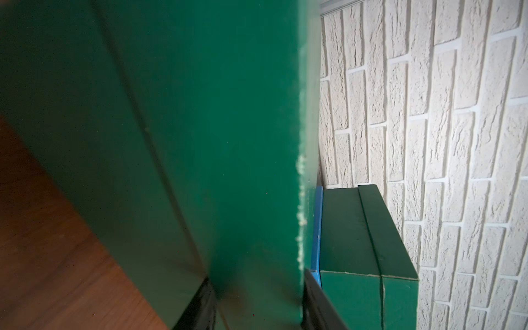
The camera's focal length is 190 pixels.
depth at the green shoebox at <369, 276>: 9.4 inches
Wrist image vertical direction from the gripper axis for the green shoebox at <369, 276>: Down
L/R of the green shoebox at <369, 276> w.r.t. gripper: Right
